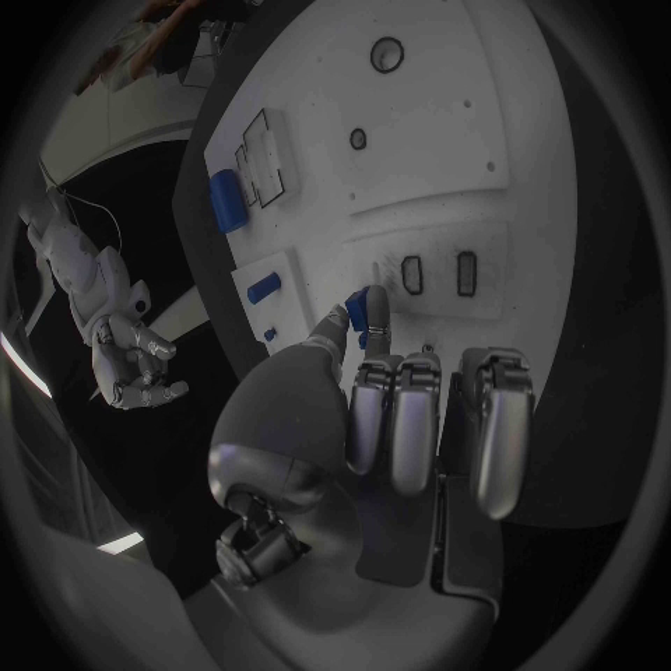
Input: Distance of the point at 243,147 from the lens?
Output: 14.7 centimeters
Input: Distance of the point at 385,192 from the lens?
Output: 10.9 centimeters
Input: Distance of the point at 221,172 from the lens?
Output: 16.8 centimeters
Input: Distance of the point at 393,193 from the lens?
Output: 10.6 centimeters
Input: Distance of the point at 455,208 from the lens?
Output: 9.5 centimeters
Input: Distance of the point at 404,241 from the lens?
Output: 11.7 centimeters
